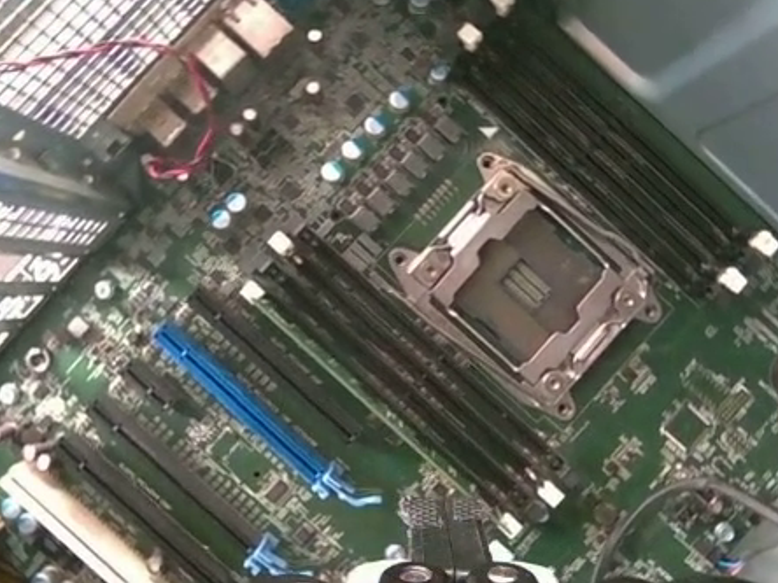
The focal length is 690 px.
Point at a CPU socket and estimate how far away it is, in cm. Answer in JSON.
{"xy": [530, 284], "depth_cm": 29.4}
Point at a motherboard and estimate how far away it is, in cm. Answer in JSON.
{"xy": [444, 273], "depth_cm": 28.8}
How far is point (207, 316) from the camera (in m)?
0.280
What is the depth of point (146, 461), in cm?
28.2
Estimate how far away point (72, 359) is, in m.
0.289
